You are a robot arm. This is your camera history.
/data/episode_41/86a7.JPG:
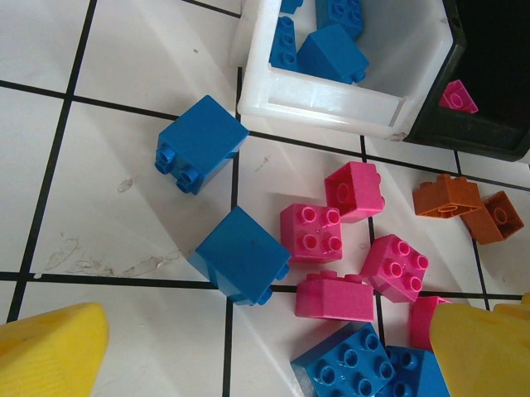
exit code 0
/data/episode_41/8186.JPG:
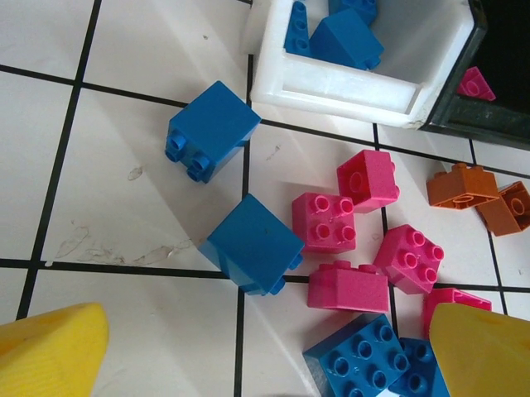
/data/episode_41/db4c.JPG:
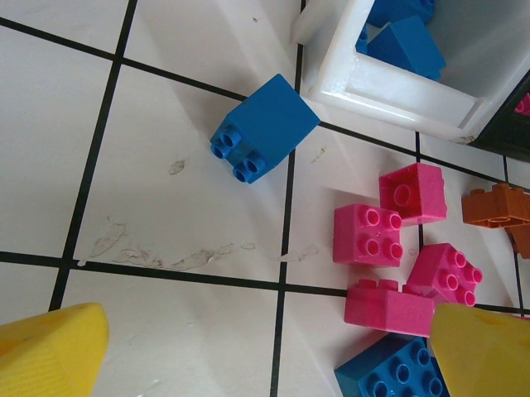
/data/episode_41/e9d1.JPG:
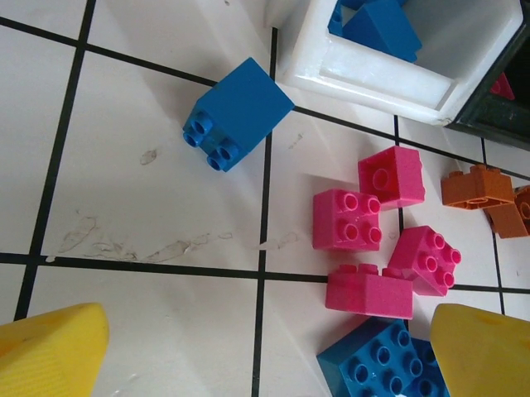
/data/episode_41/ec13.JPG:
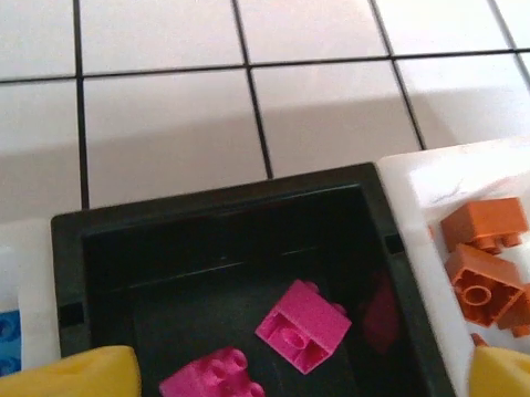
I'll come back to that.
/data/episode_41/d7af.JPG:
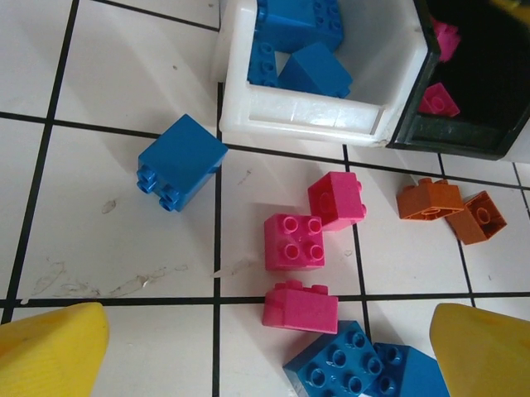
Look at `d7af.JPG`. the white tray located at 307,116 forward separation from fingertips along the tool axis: 139 millimetres.
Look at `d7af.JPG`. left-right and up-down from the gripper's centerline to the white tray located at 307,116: 25 millimetres to the right, 28 millimetres up.
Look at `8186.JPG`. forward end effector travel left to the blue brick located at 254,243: 62 millimetres.
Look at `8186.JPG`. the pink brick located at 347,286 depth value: 165 millimetres.
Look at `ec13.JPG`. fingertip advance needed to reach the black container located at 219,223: 75 millimetres.
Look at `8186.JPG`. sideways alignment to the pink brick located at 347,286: 41 millimetres to the right.
